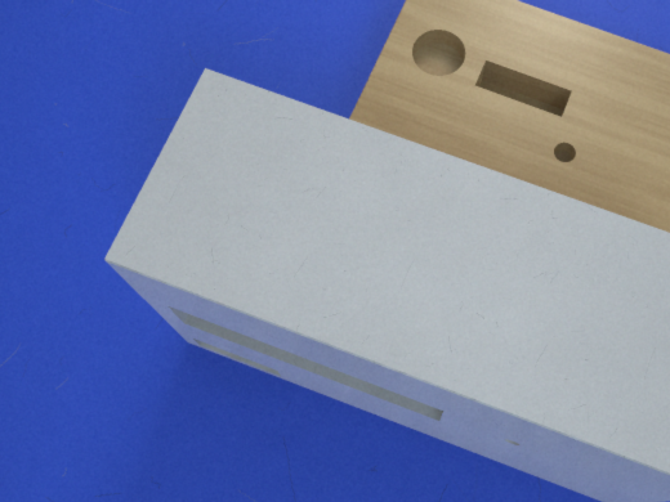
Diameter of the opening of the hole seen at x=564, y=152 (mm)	9
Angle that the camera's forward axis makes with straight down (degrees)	21
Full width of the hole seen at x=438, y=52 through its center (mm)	23
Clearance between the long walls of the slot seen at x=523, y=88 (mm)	14
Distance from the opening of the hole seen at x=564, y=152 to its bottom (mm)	7
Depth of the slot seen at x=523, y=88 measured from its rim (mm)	15
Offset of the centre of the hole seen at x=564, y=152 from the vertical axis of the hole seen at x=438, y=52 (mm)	71
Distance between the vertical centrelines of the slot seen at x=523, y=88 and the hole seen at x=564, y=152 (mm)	34
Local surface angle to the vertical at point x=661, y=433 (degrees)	90
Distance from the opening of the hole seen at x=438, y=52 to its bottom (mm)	10
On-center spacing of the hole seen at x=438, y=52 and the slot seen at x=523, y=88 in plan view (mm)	40
